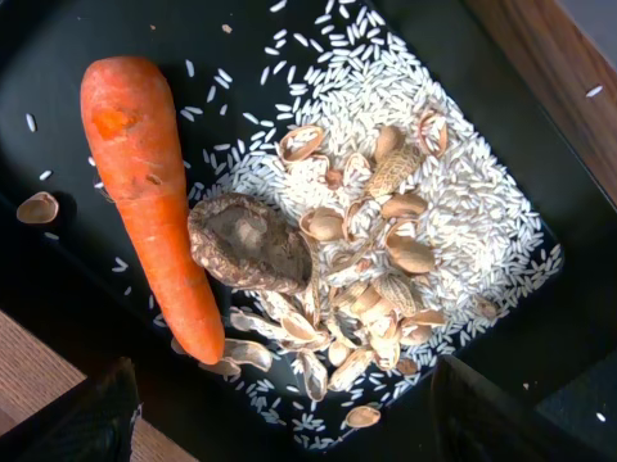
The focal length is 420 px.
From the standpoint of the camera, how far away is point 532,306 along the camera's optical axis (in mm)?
203

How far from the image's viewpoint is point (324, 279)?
0.180 m

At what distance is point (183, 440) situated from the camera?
0.175 m

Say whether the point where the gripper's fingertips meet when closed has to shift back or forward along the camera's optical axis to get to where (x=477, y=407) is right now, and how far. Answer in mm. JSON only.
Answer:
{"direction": "back", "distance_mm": 19}

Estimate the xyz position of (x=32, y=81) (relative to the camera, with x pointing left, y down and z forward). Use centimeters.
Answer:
(11.0, -6.0, 16.1)

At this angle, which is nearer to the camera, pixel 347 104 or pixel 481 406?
pixel 481 406

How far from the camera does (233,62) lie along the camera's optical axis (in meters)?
0.164

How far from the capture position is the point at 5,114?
0.163 meters

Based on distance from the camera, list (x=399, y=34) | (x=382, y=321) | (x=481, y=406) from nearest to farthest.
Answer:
(x=481, y=406)
(x=399, y=34)
(x=382, y=321)

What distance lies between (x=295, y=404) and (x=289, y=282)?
8.1 centimetres

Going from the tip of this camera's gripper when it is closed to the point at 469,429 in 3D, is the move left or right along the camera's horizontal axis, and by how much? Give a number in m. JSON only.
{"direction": "right", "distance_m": 0.036}

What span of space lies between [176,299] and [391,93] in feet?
0.399

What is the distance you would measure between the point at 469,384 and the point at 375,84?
126 mm

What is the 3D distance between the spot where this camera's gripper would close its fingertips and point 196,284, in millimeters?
86

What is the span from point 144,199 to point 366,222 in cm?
8.6

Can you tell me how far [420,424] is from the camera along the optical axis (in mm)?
205

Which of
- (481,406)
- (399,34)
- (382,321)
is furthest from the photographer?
(382,321)

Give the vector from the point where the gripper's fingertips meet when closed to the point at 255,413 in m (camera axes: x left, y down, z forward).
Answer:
(0.022, 0.061, 0.119)

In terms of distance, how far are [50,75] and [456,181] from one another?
0.171m

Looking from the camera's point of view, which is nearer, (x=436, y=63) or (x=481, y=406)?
(x=481, y=406)

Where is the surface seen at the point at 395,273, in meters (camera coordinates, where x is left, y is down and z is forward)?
(-0.035, 0.018, 0.172)

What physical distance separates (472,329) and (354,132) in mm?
113

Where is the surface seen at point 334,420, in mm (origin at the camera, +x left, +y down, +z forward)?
(-14, 100, 219)

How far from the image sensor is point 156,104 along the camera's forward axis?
14.4 cm

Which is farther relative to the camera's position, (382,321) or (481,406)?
(382,321)

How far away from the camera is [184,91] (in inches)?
6.54

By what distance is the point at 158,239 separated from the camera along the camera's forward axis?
15.7 cm
